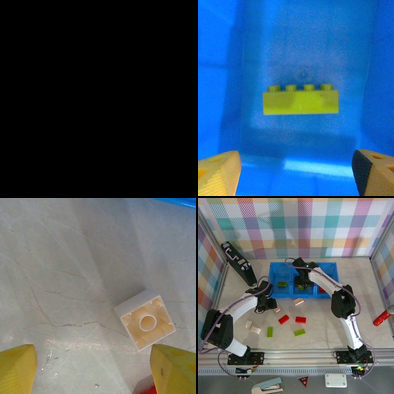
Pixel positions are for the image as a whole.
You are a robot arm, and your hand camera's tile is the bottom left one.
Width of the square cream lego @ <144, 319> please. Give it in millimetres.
31mm
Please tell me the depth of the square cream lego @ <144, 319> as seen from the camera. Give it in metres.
0.130m
